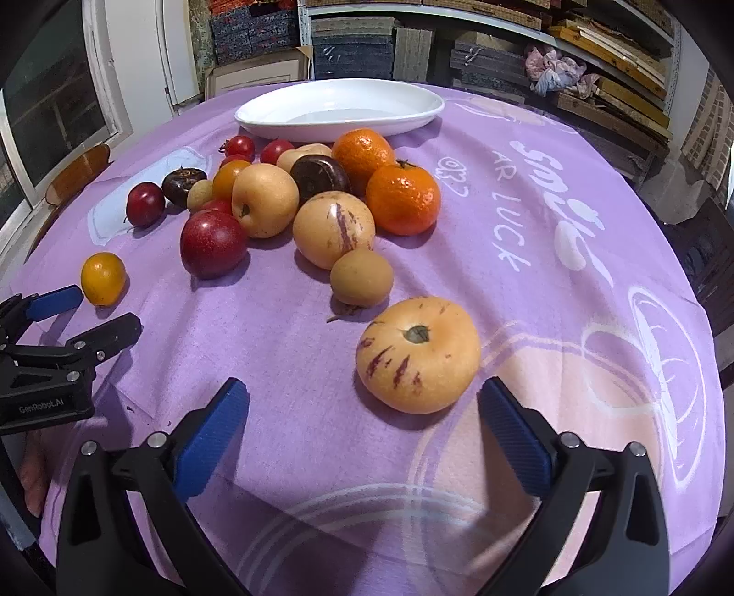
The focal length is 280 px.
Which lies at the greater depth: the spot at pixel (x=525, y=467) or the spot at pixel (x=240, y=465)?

spot at pixel (x=240, y=465)

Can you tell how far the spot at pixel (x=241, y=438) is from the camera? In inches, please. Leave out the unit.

4.0

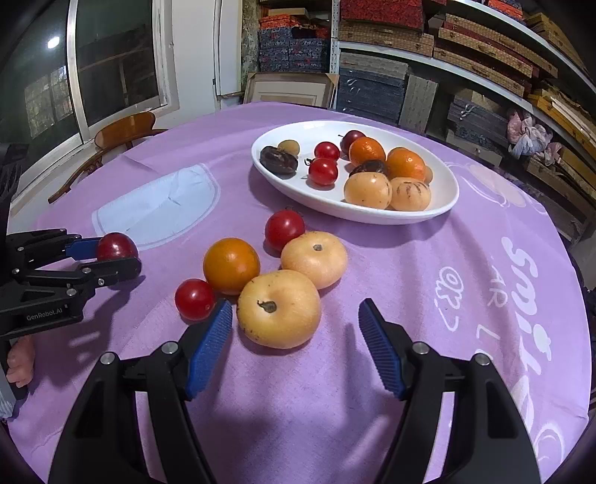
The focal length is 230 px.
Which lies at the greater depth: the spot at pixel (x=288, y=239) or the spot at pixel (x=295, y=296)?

spot at pixel (x=288, y=239)

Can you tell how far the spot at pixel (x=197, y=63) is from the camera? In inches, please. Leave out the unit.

38.6

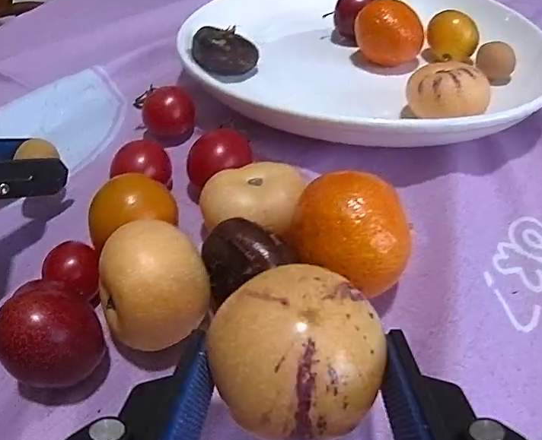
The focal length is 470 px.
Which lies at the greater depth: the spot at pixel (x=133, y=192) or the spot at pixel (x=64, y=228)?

spot at pixel (x=64, y=228)

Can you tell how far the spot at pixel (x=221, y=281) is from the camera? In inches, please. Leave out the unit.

6.3

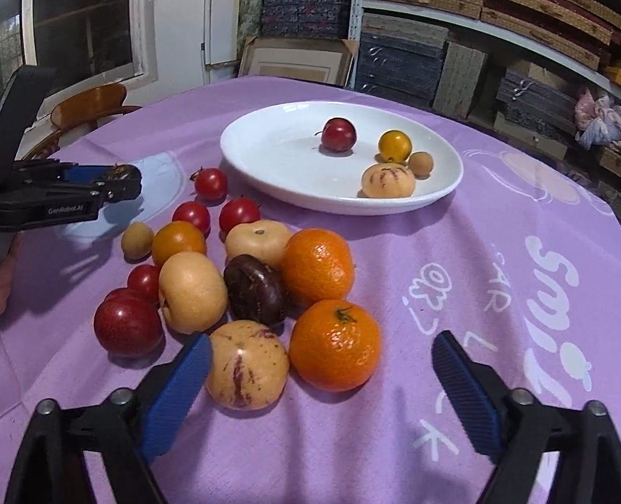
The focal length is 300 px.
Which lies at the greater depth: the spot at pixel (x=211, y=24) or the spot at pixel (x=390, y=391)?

spot at pixel (x=211, y=24)

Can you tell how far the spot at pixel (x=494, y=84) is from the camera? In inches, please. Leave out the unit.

39.5

